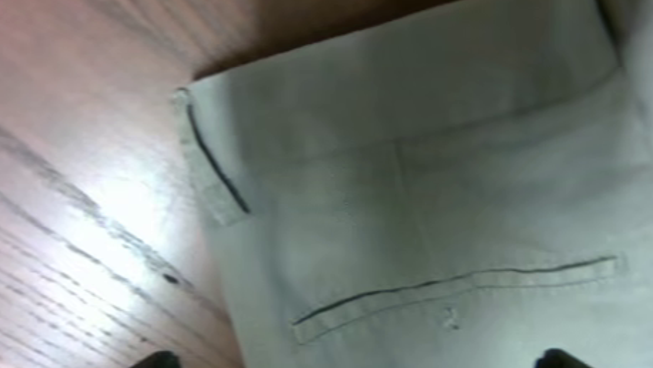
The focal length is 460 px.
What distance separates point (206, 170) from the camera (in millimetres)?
188

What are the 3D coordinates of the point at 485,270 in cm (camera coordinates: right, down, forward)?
(7.6, 4.1, 21.3)

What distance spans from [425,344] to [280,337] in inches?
2.74

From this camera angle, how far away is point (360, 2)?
179 mm

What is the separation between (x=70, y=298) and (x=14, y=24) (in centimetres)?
10.5

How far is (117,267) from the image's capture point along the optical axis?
194 mm

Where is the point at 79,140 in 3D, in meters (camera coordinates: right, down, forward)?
(-0.091, -0.016, 0.179)

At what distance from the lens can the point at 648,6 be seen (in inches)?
7.37

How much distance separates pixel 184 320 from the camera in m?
0.204

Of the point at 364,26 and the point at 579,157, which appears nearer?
the point at 364,26

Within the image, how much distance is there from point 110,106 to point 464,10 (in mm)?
139

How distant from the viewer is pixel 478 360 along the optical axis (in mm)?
223

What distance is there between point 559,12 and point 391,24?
0.069 metres

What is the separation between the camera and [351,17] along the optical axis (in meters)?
0.180

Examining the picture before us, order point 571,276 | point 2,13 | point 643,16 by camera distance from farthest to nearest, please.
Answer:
point 571,276 > point 643,16 > point 2,13

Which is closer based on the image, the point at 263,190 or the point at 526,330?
the point at 263,190

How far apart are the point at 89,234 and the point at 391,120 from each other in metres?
0.129

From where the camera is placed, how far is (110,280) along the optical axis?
0.195 m

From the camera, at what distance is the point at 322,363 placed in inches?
8.38

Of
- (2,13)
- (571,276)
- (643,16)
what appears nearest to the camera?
(2,13)

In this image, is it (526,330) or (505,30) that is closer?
(505,30)

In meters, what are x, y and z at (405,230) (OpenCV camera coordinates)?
(0.035, 0.021, 0.203)

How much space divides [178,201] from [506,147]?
13.9cm
